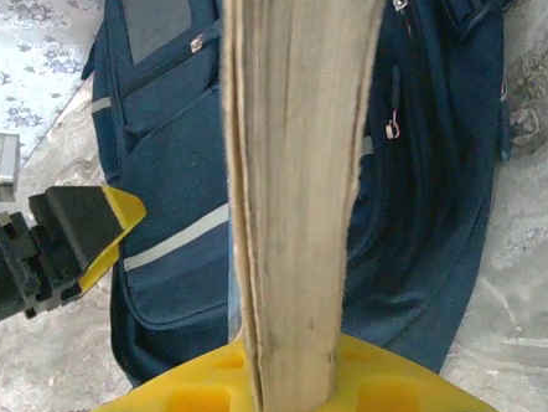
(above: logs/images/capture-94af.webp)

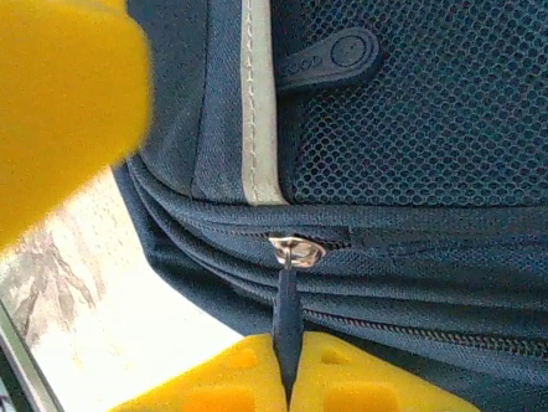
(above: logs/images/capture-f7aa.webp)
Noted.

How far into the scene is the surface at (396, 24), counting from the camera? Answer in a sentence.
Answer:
The range from the camera to the surface at (396, 24) is 10.1 cm.
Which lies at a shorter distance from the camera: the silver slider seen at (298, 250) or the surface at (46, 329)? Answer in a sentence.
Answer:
Looking at the silver slider seen at (298, 250) and the surface at (46, 329), what sits nearer the lens is the silver slider seen at (298, 250).
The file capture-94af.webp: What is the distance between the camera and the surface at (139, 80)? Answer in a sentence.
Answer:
The z-distance from the camera to the surface at (139, 80) is 43.0 cm.
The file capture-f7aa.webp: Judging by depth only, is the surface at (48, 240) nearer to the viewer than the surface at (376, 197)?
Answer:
no
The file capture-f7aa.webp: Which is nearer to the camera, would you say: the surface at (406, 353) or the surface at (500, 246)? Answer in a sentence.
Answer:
In the comparison between the surface at (406, 353) and the surface at (500, 246), the closer to the camera is the surface at (500, 246).
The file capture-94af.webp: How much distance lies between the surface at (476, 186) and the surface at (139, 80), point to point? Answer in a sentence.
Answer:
distance from the surface at (476, 186) to the surface at (139, 80) is roughly 30.9 cm
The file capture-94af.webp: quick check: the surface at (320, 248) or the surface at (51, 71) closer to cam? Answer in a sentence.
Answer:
The surface at (320, 248) and the surface at (51, 71) differ in depth, and the closer of them is the surface at (320, 248).
